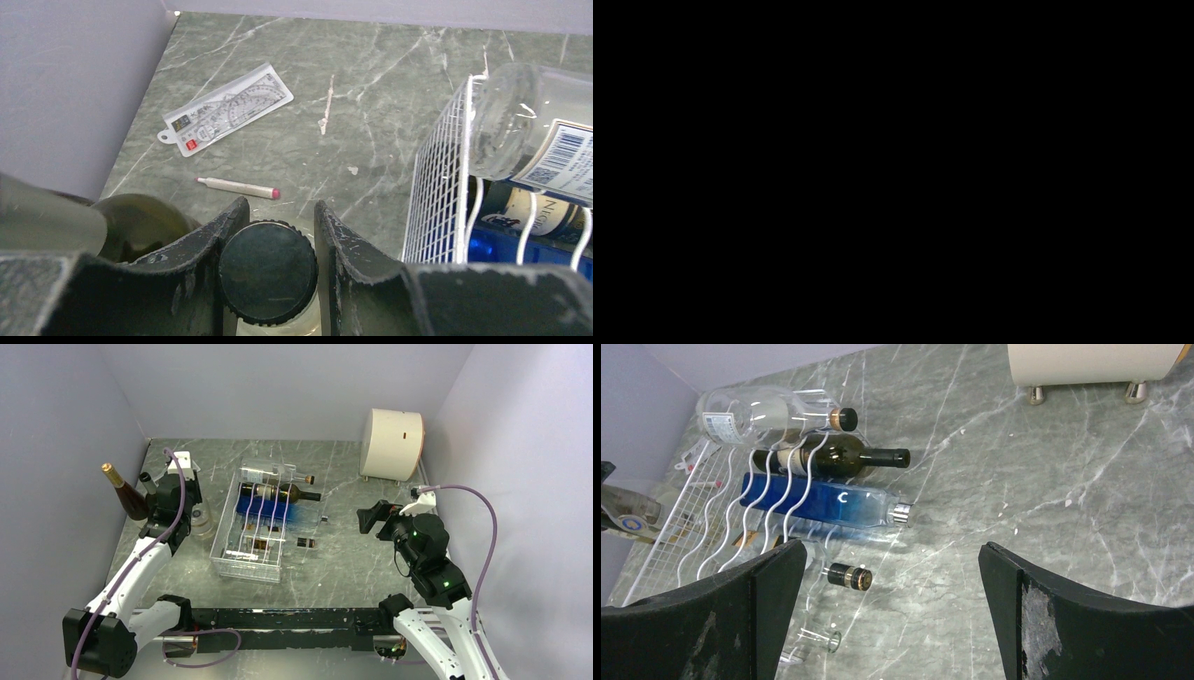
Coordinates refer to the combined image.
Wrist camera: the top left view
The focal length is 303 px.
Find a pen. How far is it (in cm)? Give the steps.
Pixel: (237, 188)
Edge pixels: (196, 181), (279, 195)
Size in the image = sqrt((279 - 196)**2 + (195 - 181)**2) = 84 px
True size ~ 11.1 cm
Depth = focal length * true size / size in the image = 303 * 11.1 / 84 = 40.0 cm
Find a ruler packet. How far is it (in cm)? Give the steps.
Pixel: (227, 108)
Edge pixels: (164, 142), (282, 81)
Size in the image = sqrt((282 - 164)**2 + (142 - 81)**2) = 133 px
True size ~ 19.0 cm
Depth = focal length * true size / size in the image = 303 * 19.0 / 133 = 43.3 cm
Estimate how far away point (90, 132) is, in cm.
40.0
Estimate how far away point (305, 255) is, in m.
0.092
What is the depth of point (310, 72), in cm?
45.7
